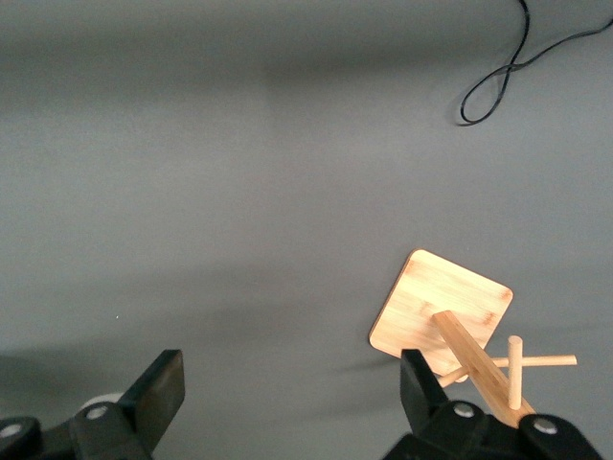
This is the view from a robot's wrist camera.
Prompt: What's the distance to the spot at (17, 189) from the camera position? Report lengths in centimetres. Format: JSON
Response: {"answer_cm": 52.5}

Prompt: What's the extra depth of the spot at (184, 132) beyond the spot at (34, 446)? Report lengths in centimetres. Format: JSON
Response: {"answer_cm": 41.0}

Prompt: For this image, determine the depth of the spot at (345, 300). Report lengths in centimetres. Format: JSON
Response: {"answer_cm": 54.4}

